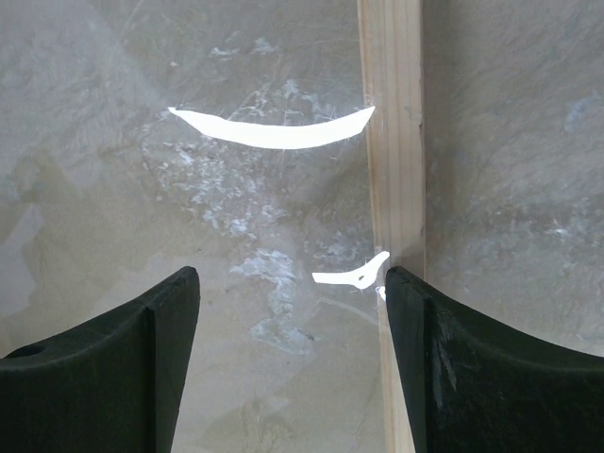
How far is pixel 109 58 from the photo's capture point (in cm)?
17.5

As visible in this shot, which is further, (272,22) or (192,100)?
(192,100)

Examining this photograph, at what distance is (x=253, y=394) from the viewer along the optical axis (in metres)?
0.231

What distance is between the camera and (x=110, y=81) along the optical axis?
0.179 meters

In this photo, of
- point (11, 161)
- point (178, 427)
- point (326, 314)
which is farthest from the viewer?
point (178, 427)

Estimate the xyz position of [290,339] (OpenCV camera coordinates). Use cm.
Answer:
(-0.6, 5.7, 20.6)

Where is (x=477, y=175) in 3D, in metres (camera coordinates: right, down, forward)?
(0.063, -0.019, 0.149)

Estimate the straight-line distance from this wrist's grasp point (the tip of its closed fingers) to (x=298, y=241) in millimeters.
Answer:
35

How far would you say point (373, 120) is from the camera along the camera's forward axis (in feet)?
0.499

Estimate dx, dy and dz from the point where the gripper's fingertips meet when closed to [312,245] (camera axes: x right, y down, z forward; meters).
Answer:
(0.008, -0.009, 0.032)

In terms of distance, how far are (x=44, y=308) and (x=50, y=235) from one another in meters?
0.059

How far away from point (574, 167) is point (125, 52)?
0.583ft

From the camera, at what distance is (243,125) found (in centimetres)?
16.9

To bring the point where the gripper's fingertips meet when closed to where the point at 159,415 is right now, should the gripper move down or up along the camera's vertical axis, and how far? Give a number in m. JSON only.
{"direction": "down", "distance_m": 0.031}

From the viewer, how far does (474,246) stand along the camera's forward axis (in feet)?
0.525

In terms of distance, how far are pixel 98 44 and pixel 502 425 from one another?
19.5cm

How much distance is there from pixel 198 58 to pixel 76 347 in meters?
0.126

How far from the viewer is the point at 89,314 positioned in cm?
24.7

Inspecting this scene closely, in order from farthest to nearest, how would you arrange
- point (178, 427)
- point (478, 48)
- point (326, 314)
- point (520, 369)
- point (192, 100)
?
point (178, 427)
point (326, 314)
point (192, 100)
point (478, 48)
point (520, 369)

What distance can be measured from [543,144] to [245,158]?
4.37 inches

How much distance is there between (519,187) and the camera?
0.147 meters

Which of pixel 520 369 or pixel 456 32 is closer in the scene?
pixel 520 369

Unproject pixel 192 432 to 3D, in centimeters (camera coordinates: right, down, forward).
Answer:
(-7.2, 13.5, 26.3)

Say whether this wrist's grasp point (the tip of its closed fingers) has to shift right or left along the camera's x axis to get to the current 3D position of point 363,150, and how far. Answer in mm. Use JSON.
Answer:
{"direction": "right", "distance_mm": 27}

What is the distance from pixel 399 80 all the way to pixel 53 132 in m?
0.167

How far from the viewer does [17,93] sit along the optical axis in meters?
0.197

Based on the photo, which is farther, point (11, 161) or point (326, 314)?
point (11, 161)
